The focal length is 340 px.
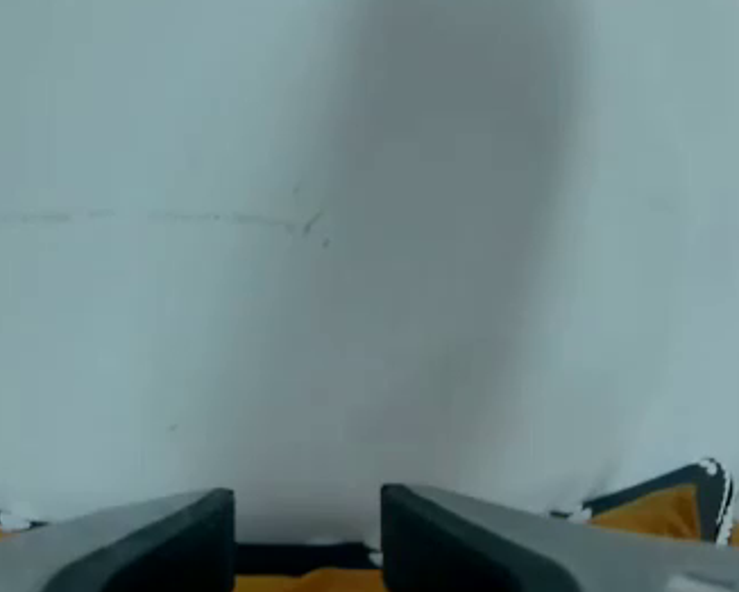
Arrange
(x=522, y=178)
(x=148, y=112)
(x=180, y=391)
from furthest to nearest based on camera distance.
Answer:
(x=522, y=178), (x=180, y=391), (x=148, y=112)

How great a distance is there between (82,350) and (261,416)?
149mm

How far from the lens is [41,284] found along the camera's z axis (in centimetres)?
18.2

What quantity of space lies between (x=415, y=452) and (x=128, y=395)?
0.821ft

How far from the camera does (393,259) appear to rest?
0.25 metres

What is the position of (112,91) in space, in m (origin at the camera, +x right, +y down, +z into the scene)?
(-0.163, -0.142, 0.172)

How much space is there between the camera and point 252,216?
21.8 cm

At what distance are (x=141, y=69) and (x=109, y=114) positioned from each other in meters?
0.04

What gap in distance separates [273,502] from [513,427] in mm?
240

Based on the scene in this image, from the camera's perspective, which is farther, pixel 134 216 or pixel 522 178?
pixel 522 178

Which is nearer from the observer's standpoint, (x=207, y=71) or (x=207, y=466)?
(x=207, y=71)

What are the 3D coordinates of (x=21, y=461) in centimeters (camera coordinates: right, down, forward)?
(-30.7, 14.6, 19.0)

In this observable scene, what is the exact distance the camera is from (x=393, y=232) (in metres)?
0.25

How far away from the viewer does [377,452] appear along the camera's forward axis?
0.28 metres

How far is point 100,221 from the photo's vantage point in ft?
0.62

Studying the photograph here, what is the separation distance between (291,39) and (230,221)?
0.426 feet

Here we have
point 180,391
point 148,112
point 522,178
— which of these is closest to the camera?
point 148,112

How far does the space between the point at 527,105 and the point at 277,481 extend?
372mm

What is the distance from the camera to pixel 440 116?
23.6cm

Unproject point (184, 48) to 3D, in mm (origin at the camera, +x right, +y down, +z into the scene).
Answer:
(-114, -167, 180)

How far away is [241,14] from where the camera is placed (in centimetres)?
18.4

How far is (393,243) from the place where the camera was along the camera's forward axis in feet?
0.81
